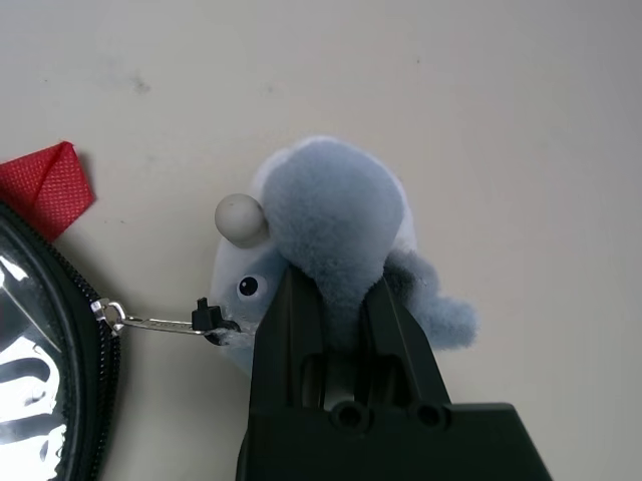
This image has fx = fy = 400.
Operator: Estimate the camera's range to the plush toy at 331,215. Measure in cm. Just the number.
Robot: 11.5
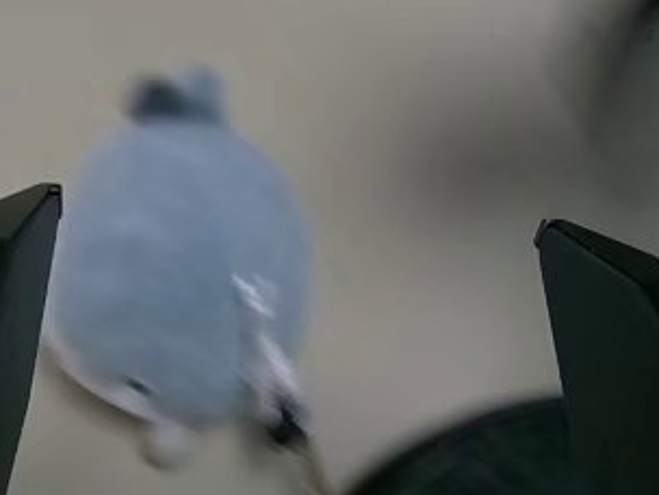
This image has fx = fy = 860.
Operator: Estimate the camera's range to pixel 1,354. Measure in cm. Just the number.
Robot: 9.3
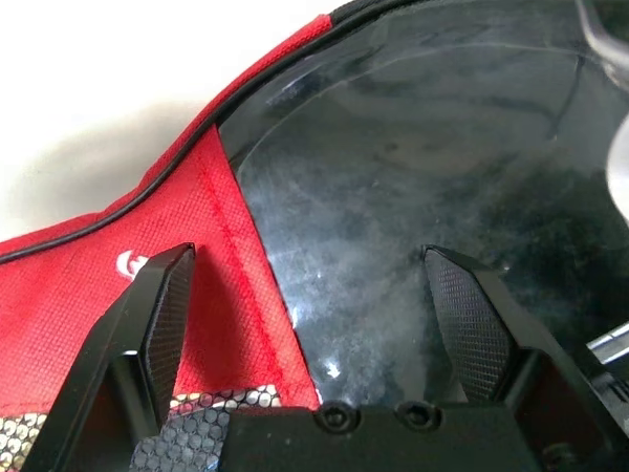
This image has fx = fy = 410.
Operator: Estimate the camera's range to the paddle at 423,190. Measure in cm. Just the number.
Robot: 15.3
